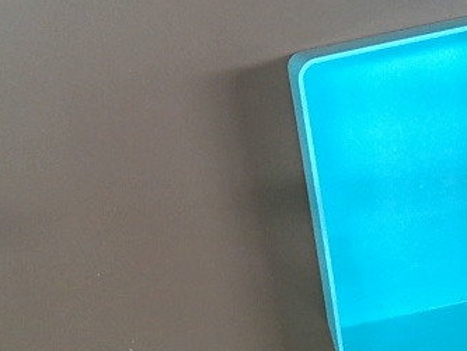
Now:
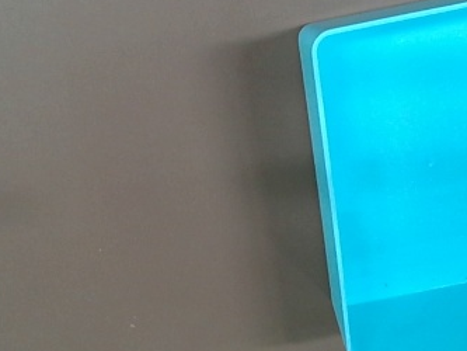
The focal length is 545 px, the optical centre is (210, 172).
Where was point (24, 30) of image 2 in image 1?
[24, 62]
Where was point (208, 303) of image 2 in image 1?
[205, 327]
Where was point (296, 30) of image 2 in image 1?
[286, 58]
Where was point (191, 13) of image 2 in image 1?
[184, 44]
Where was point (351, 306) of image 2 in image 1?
[345, 328]
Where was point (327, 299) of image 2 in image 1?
[323, 321]
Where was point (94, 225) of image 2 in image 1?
[93, 250]
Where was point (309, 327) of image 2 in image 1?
[306, 349]
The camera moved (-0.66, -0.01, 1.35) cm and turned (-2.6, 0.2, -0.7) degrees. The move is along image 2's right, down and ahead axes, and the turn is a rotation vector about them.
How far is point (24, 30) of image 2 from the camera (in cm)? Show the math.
In image 1: (24, 62)
Lens distortion: small
With the camera's turn undone = (24, 62) rotated by (2.6, -0.2, 0.7) degrees = (21, 34)
Disparity in y = 34 - 30 = 4 px, too small to triangulate
Estimated depth ≈ 46.0 cm
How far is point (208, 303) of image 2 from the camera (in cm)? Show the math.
In image 1: (205, 327)
Lens distortion: small
With the camera's turn undone = (205, 327) rotated by (2.6, -0.2, 0.7) degrees = (201, 301)
Disparity in x = 201 - 208 = -7 px, too small to triangulate
Estimated depth ≈ 57.3 cm
